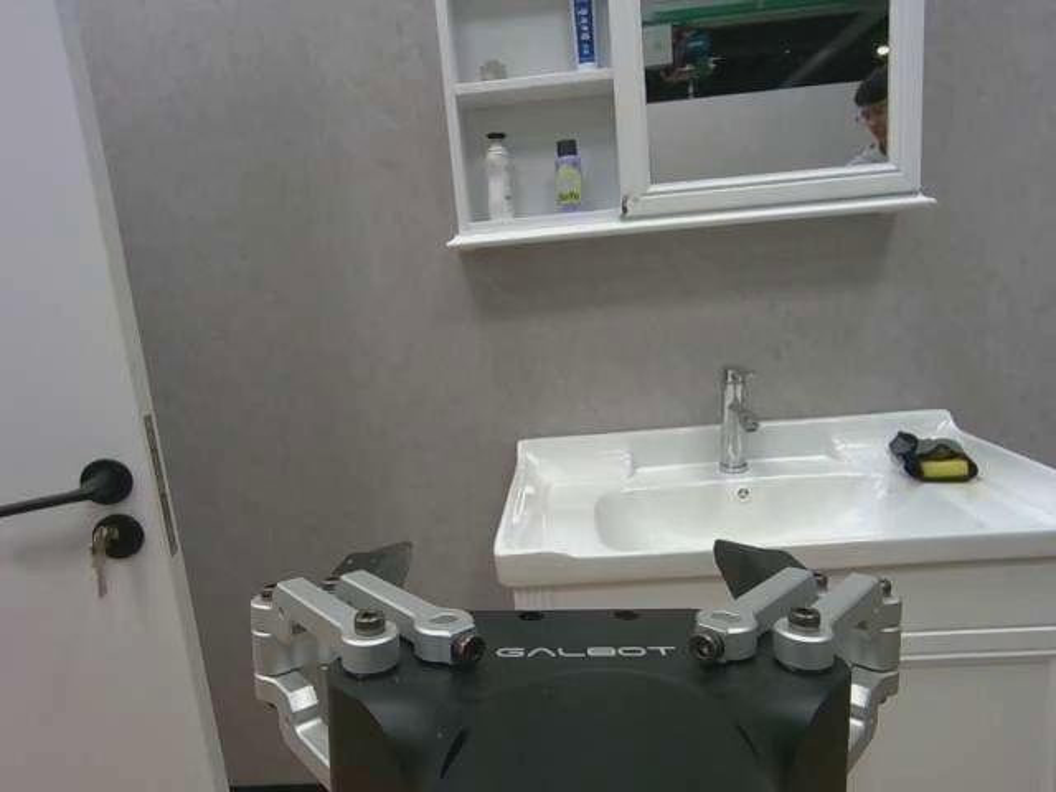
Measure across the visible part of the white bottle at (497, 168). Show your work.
Actual size ≈ 9.4 cm
Opposite edges: (495, 132), (501, 218)
Apparent size = sqrt((501 - 495)^2 + (218 - 132)^2) = 86 px
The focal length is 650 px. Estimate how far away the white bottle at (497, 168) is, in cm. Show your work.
Distance from the camera = focal length * actual size / apparent size = 650 * 9.4 / 86 = 71.0 cm
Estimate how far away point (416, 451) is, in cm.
91.8
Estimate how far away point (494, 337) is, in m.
0.88
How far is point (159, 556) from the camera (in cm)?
59.5
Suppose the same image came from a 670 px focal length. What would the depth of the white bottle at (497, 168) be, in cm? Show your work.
Distance from the camera = focal length * actual size / apparent size = 670 * 9.4 / 86 = 73.2 cm
